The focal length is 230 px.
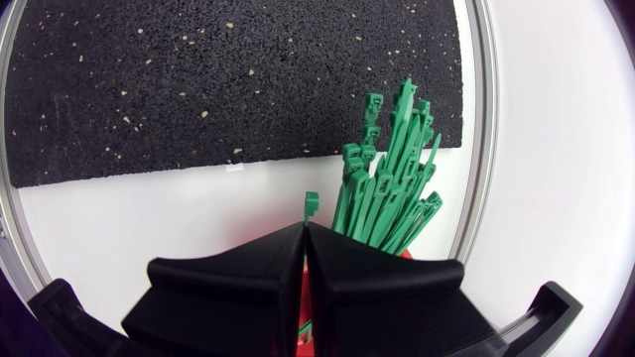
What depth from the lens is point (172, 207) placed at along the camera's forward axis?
6.38 inches

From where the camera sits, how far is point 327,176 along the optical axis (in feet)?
0.70

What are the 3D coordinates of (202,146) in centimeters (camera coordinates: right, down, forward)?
(-7.8, -1.6, 15.4)

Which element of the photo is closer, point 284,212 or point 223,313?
point 223,313

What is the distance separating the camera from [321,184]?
212mm

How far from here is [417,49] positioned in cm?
21.3

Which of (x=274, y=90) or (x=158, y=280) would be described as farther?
(x=274, y=90)

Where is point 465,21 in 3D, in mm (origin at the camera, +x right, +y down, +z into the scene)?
(284, -263, 265)

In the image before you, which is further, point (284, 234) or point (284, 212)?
point (284, 212)

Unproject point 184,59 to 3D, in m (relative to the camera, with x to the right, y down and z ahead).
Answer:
(-0.090, -0.078, 0.133)

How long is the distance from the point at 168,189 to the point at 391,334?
183 mm

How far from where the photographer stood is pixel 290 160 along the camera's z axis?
0.636 ft

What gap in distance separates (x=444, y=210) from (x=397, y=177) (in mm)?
284

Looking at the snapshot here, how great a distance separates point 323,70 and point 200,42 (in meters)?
0.10

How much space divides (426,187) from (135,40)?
0.36 m

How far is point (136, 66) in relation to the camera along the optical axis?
0.387 feet

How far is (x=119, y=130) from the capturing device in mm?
123

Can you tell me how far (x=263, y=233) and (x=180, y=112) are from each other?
128 mm

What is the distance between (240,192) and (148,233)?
0.10 m

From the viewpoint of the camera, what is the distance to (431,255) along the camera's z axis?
34.5cm

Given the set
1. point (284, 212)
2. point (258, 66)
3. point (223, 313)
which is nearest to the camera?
point (223, 313)

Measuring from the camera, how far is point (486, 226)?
338mm

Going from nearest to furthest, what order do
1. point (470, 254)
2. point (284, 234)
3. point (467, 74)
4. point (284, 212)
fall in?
1. point (284, 234)
2. point (284, 212)
3. point (467, 74)
4. point (470, 254)
